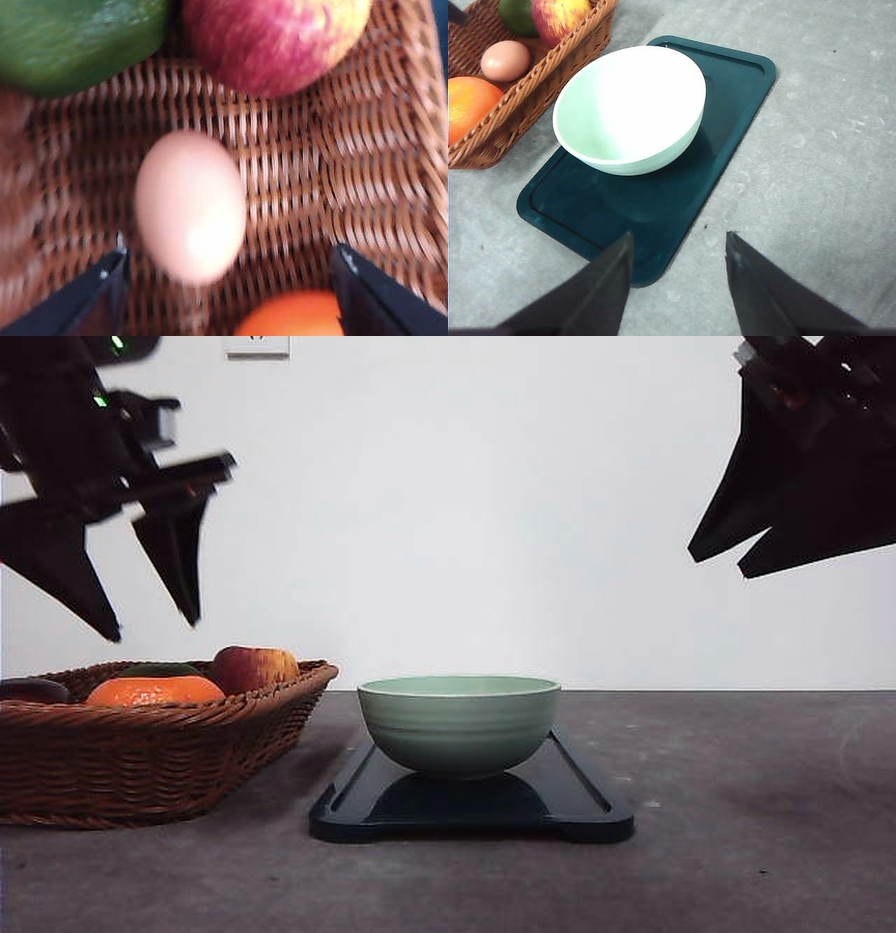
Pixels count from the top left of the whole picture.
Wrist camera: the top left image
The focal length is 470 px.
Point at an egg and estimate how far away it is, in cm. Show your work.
Pixel: (189, 218)
Edges: (189, 130), (189, 285)
Size in pixels = 285 - 130 = 155 px
Physical size ≈ 6.0 cm
Depth = focal length * physical size / size in pixels = 470 * 6.0 / 155 = 18.2 cm
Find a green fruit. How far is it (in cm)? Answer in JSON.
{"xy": [68, 8], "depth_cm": 15.9}
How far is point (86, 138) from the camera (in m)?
0.209
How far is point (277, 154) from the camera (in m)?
0.224
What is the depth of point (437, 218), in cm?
18.2
